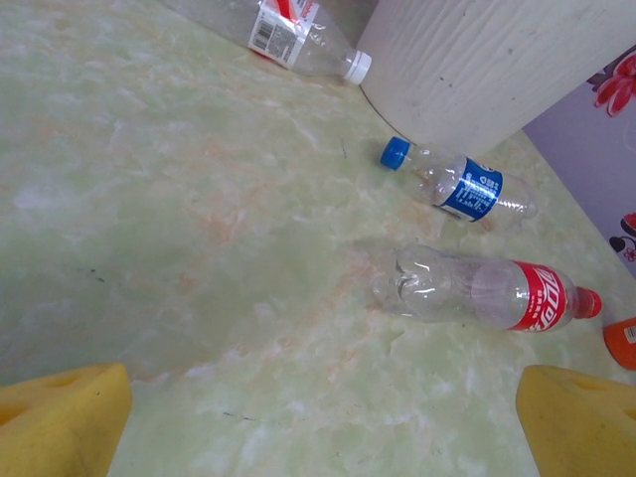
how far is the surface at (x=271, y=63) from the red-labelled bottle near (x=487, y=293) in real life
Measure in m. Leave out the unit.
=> 0.309
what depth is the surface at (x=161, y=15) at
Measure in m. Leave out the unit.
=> 0.370
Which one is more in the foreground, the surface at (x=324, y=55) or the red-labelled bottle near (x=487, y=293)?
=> red-labelled bottle near (x=487, y=293)
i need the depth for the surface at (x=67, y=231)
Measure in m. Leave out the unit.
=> 0.242
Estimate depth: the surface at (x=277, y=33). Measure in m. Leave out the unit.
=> 0.371
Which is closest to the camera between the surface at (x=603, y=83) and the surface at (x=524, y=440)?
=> surface at (x=524, y=440)
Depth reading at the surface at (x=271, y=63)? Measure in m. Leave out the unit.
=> 0.408
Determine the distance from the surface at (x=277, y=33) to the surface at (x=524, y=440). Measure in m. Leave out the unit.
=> 0.420
